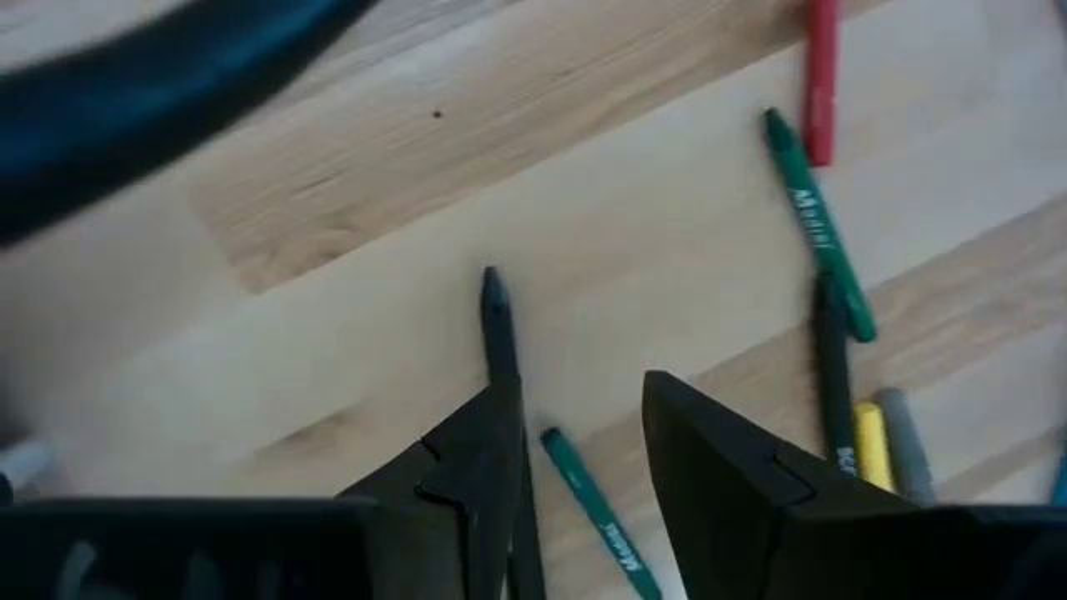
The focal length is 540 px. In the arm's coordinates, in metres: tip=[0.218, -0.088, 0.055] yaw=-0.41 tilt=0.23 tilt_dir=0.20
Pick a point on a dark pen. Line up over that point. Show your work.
Dark pen: pixel (495, 319)
Where the gripper would land: (530, 319)
Gap right in the image ≈ -0.012 m
Gap up in the image ≈ 0.002 m
Image right, in the arm's axes = (cos(yaw), sin(yaw)) = (cos(-0.41), sin(-0.41)) = (0.917, -0.399)
Image up, in the arm's axes = (-sin(yaw), cos(yaw)) = (0.399, 0.917)
Move = gap right · image right + gap up · image up = -0.012 · (0.917, -0.399) + 0.002 · (0.399, 0.917) = (-0.010, 0.007) m
Goal = tip + move = (0.218, -0.088) + (-0.010, 0.007) = (0.208, -0.081) m
Length of the move = √((-0.010)² + 0.007²) = 0.012 m
Lined up to begin with (within 0.02 m)? 0.012 < 0.02, so yes
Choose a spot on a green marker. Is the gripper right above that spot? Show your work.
Green marker: pixel (586, 497)
Where the gripper would land: (530, 319)
Gap right in the image ≈ 0.018 m
Gap up in the image ≈ -0.063 m
Image right, in the arm's axes = (cos(yaw), sin(yaw)) = (cos(-0.41), sin(-0.41)) = (0.917, -0.399)
Image up, in the arm's axes = (-sin(yaw), cos(yaw)) = (0.399, 0.917)
Move = gap right · image right + gap up · image up = 0.018 · (0.917, -0.399) + (-0.063) · (0.399, 0.917) = (-0.009, -0.065) m
Goal = tip + move = (0.218, -0.088) + (-0.009, -0.065) = (0.209, -0.153) m
Length of the move = √((-0.009)² + (-0.065)²) = 0.066 m
Lined up (within 0.02 m)? 0.066 ≥ 0.02, so no
